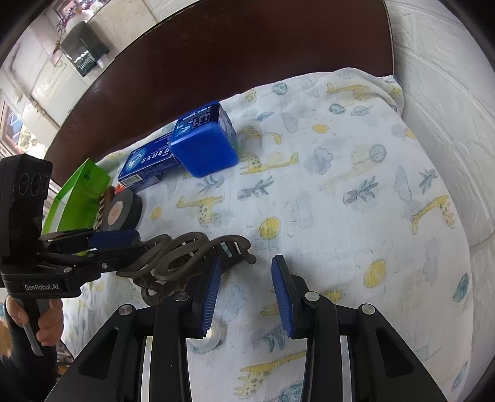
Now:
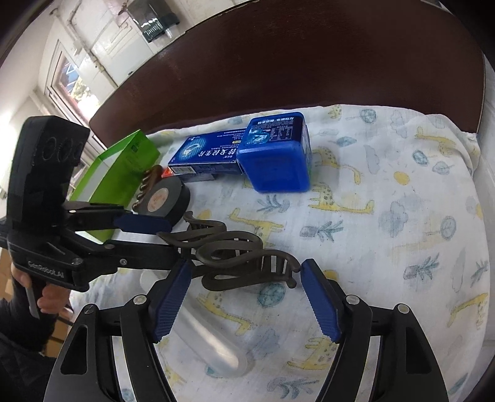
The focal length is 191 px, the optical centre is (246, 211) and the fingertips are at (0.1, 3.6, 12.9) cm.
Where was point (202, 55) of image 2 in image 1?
[131, 76]
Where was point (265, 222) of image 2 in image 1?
[207, 199]
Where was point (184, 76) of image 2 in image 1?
[118, 99]
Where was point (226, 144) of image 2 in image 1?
[162, 146]
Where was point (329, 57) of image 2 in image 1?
[236, 51]
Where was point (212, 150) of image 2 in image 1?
[151, 154]
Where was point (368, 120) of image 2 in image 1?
[280, 92]
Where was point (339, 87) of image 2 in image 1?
[252, 74]
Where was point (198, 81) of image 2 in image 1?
[131, 101]
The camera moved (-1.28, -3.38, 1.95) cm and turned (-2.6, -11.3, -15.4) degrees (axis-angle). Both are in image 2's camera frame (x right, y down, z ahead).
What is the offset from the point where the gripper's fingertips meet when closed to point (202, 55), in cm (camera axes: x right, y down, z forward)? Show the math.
Match in image 1: (131, 76)
Lens distortion: too large to triangulate
Depth by eye ≈ 17.3 cm
Right of the camera ≈ -5.4 cm
Down from the camera ≈ -19.4 cm
From the fingertips = (right, down, depth) - fingertips = (-5.4, -19.4, 17.3) - (0.1, 3.6, 12.9) = (-5.5, -23.0, 4.4) cm
Between the fingers? no
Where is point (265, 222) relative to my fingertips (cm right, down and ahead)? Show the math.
Match in image 1: (207, 199)
Lens distortion: small
Without the rotation = (207, 199) rotated by (2.6, 11.3, 15.4) degrees = (250, 186)
Shift in y = 186 - 222 = -36 px
Pixels from centre = 186 - 211 = -25 px
Depth = (focal length × move down - pixels from centre × move ahead) / shift = (191 × (-3.38) - (-25) × 1.95) / (-36) = (-645.58 - (-48.75)) / (-36) = -596.83 / (-36) = 16.6 cm
Right of the camera = (x - centre x) × depth / focal length = (265 - 246) × 16.6 / 191 = 1.7 cm
Down from the camera = (y - centre y) × depth / focal length = (222 - 211) × 16.6 / 191 = 1.0 cm
From the fingertips = (right, down, depth) - fingertips = (1.7, 1.0, 16.6) - (0.1, 3.6, 12.9) = (1.6, -2.6, 3.7) cm
Between the fingers? no
